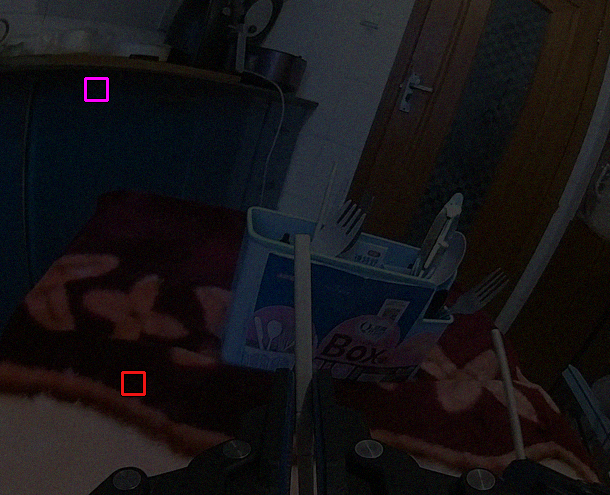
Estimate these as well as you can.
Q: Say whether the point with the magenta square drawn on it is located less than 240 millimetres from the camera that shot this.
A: no
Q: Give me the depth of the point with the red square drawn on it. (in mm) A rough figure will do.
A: 216 millimetres
